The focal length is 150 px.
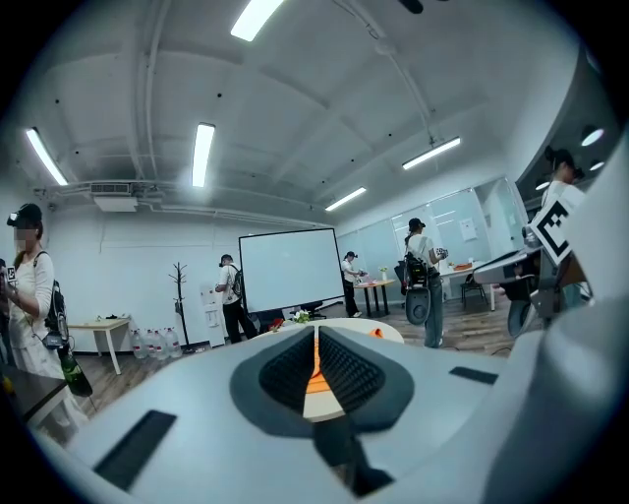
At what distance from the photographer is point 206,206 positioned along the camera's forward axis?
2.979 m

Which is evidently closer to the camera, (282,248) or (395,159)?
(282,248)

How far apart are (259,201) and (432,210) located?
449.0 cm

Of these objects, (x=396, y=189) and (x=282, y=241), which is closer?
(x=282, y=241)

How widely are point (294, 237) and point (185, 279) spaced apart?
8.218 ft

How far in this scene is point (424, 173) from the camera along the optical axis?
2.927m

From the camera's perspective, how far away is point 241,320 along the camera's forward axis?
216.6 cm

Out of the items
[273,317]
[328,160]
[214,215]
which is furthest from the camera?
[328,160]

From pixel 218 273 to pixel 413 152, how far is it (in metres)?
5.226

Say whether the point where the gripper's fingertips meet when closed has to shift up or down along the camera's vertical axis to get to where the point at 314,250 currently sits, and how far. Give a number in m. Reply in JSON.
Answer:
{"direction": "up", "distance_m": 0.113}

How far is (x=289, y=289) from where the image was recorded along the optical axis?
5.364 ft

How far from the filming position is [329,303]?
4.902m

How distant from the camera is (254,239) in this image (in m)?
1.628

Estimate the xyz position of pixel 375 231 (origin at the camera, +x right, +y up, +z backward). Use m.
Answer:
(1.774, 0.680, -4.032)

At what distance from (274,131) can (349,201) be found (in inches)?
124.24

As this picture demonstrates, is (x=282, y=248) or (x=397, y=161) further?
(x=397, y=161)

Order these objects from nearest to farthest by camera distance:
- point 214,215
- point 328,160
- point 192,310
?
point 192,310 → point 214,215 → point 328,160

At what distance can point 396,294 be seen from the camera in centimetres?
357.1

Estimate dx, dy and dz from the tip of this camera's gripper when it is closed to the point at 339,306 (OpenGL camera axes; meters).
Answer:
(0.826, -1.620, -4.547)

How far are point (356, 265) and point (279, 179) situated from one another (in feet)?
10.901

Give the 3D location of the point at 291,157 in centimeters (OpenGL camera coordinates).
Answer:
(-49.3, 214.7, -285.7)

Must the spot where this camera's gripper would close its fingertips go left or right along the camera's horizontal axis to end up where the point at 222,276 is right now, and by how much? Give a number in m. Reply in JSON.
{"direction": "left", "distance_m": 1.424}

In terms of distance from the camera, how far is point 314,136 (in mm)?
2415

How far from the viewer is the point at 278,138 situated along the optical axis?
2322 mm

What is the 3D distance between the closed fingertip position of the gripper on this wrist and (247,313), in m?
1.663

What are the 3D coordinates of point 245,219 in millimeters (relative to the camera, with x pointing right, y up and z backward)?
(-1605, 852, -3217)

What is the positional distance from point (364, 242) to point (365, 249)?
21.0cm
